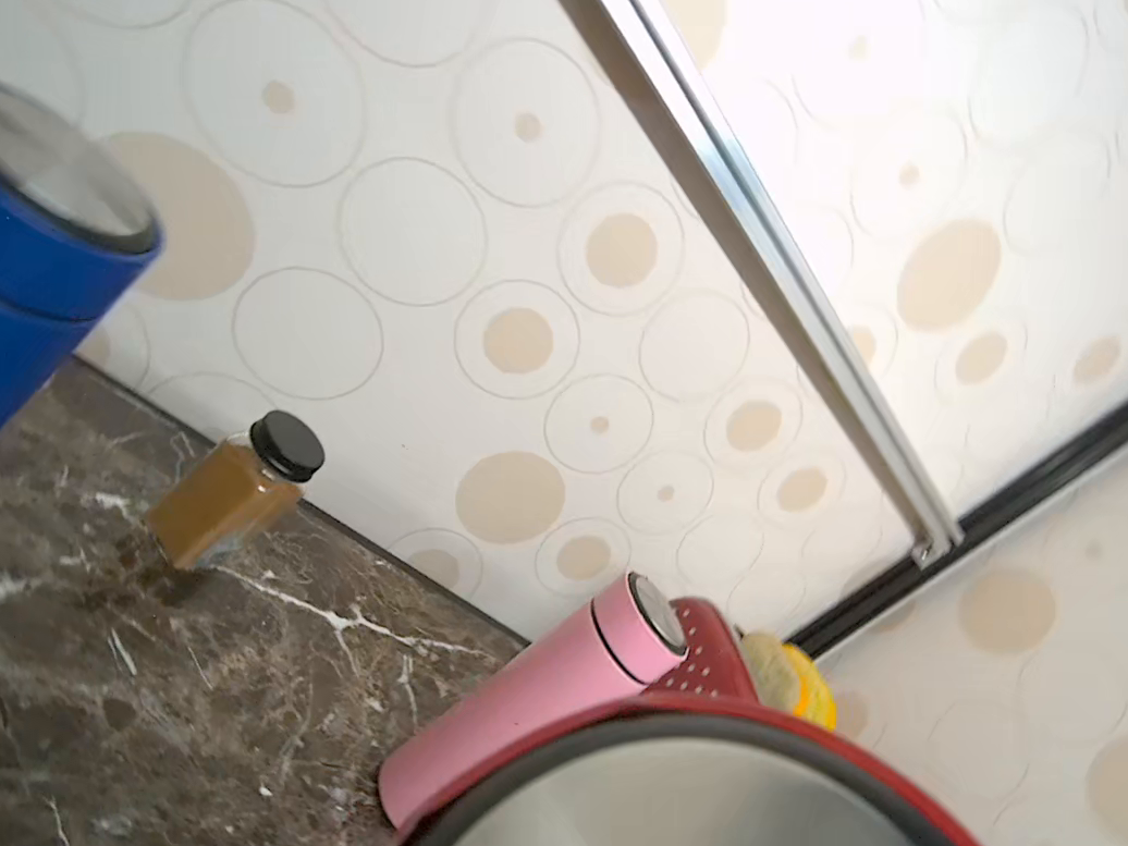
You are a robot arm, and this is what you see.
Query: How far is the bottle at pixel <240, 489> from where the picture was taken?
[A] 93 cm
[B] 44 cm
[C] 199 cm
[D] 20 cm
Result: [B] 44 cm
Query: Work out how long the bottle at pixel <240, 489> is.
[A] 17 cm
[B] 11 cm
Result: [B] 11 cm
